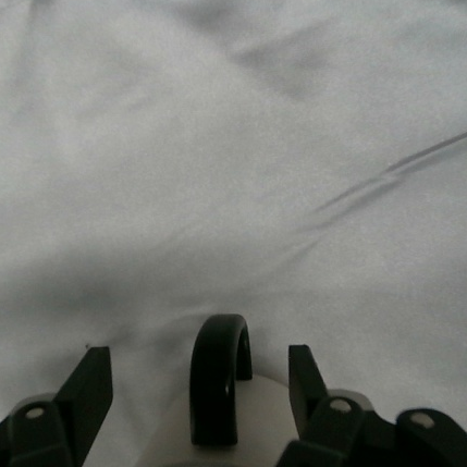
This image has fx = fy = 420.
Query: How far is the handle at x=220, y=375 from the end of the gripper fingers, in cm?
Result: about 2.3 cm
